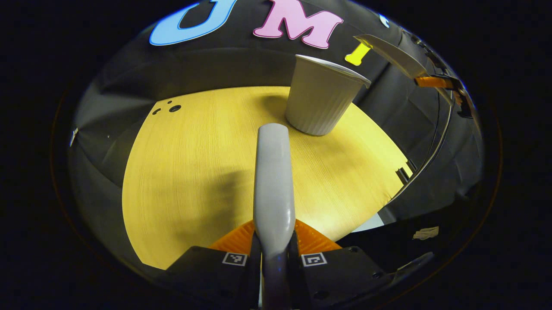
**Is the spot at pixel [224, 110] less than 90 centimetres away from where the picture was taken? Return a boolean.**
true

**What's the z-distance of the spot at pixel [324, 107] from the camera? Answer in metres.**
roughly 0.300 metres

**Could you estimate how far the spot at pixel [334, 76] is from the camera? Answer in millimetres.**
roughly 219 millimetres

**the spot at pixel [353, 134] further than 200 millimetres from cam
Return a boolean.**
true

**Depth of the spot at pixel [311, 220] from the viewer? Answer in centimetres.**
roughly 24.6 centimetres

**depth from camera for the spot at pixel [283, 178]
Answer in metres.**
roughly 0.123 metres

